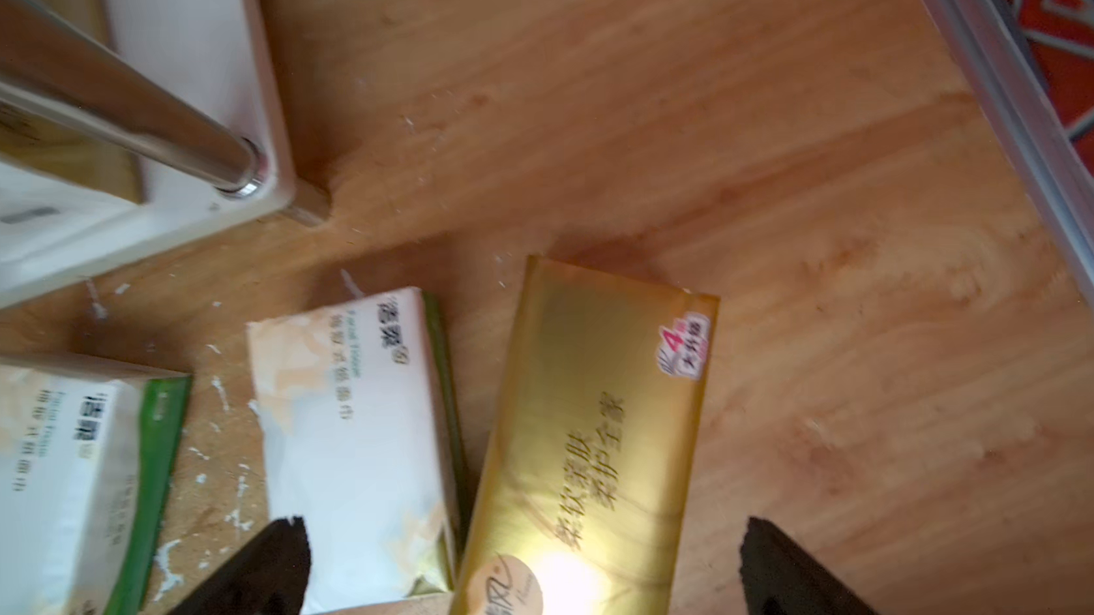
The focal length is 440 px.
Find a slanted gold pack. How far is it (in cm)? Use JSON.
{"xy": [571, 553], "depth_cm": 17.8}
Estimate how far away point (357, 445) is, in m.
0.207
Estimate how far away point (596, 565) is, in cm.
17.7
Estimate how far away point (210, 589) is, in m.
0.071
